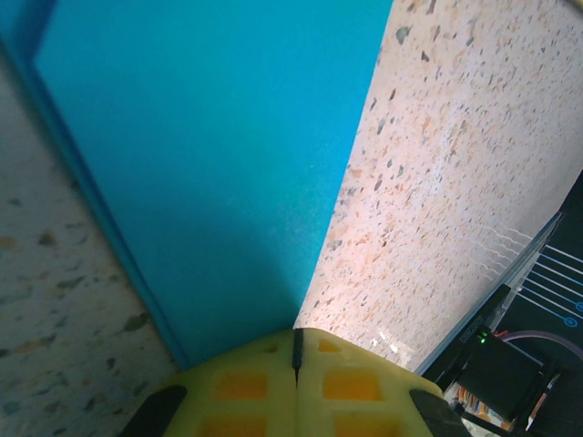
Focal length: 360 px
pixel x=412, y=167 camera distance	99 millimetres
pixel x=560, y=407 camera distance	293 millimetres
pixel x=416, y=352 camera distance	235 millimetres
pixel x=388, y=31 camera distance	65 millimetres
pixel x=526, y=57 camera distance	121 millimetres
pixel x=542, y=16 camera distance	113 millimetres
